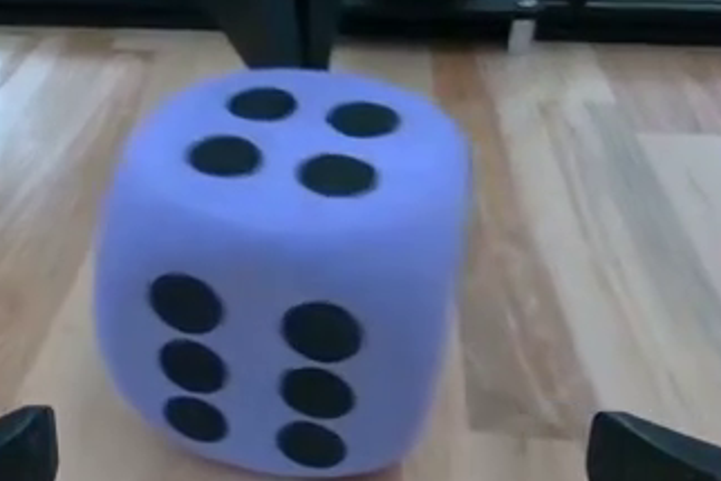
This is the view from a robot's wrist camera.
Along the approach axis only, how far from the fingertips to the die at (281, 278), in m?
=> 0.041
